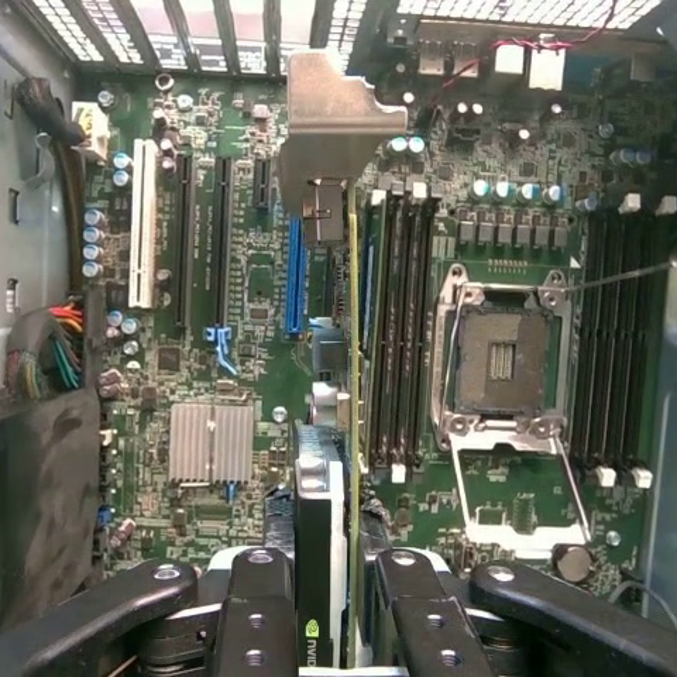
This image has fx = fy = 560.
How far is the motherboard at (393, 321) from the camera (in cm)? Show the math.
Physical size ~ 30.2 cm
Edge pixels: (109, 308), (655, 333)
Apparent size = sqrt((655 - 109)**2 + (333 - 308)**2) = 547 px
Distance = focal length * physical size / apparent size = 560 * 30.2 / 547 = 30.9 cm
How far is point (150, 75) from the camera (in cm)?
29.2
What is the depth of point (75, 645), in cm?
7.8
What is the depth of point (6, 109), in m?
0.226
